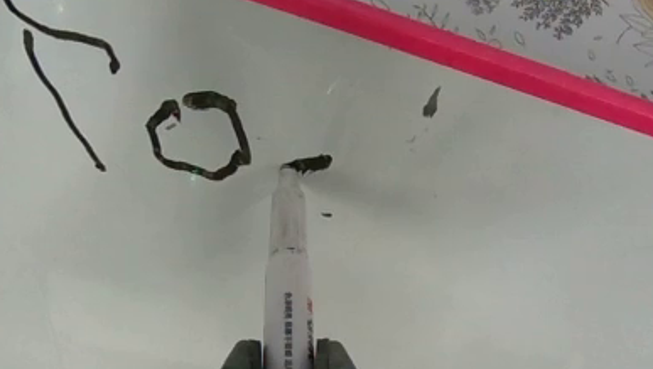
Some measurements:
(1) Measure how far pixel [76, 181] and pixel [459, 58] are from each other. (Unit: centimeters)
Solution: 10.5 cm
(2) camera to pixel [623, 351] longer than camera to pixel [459, 58]? True or false?
Solution: True
(3) If I'm looking through this camera, how far away is pixel [58, 285]? (Unit: centimeters)
Solution: 22.6 cm
